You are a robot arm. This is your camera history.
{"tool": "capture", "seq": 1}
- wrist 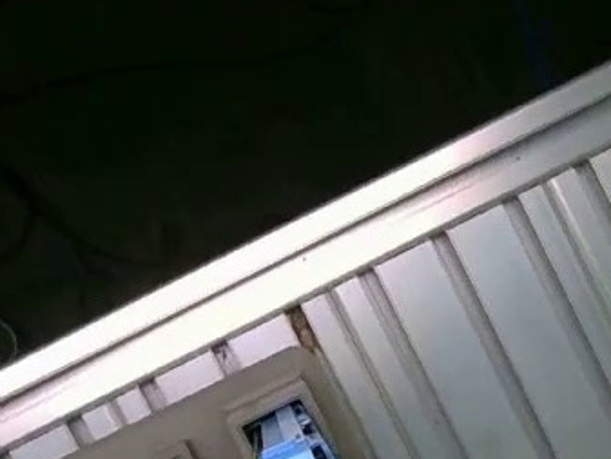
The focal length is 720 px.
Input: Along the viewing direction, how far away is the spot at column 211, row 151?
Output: 47.0 in
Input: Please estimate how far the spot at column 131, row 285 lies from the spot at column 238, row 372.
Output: 33.8 in
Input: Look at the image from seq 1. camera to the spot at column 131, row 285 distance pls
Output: 45.6 in
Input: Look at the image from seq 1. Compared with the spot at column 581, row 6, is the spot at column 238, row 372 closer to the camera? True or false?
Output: true
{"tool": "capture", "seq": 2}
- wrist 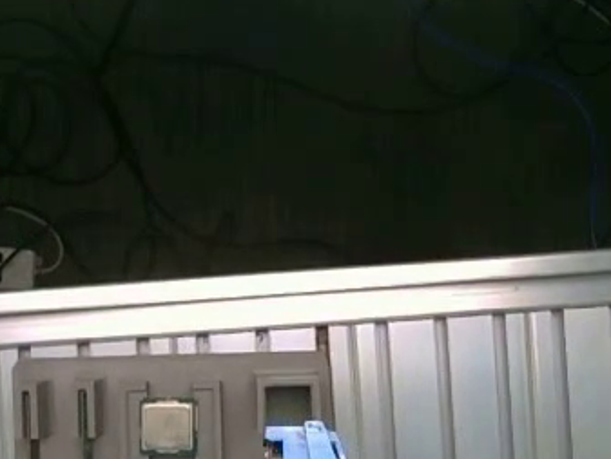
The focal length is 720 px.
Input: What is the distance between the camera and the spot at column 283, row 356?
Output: 18.4 in
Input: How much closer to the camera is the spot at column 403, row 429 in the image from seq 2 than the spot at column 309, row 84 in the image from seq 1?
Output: 29.3 in
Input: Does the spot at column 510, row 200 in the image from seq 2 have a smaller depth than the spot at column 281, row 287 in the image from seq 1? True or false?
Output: false
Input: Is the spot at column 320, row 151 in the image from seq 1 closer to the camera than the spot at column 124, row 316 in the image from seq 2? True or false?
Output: false
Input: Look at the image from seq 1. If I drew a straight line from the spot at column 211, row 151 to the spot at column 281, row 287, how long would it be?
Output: 34.2 in
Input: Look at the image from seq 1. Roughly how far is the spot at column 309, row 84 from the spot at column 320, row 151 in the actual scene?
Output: 4.4 in
